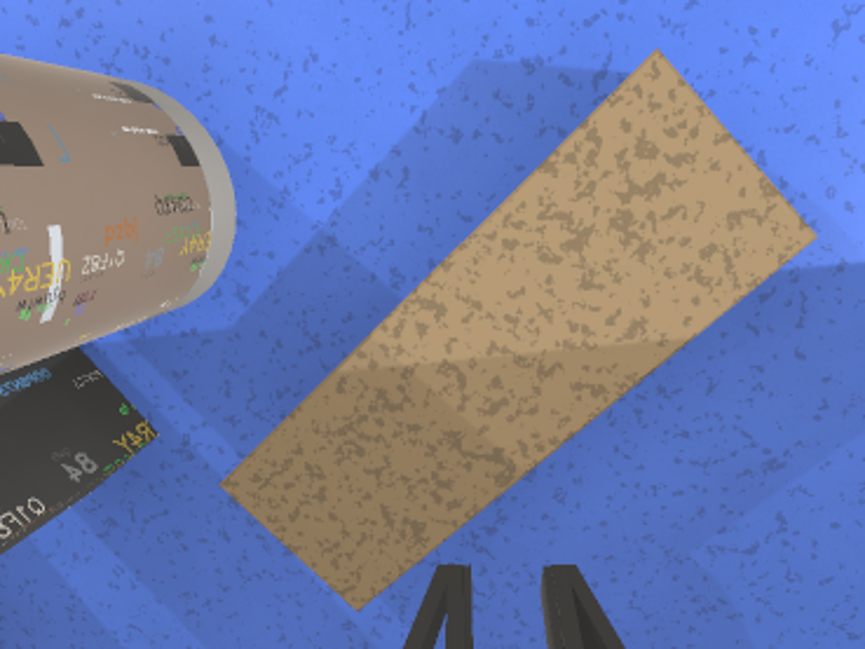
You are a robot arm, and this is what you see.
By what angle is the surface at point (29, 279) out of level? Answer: 90°
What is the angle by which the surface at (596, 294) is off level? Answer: 0°
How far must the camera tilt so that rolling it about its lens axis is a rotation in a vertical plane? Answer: 74°
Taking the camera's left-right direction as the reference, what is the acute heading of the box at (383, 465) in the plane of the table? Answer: 45°
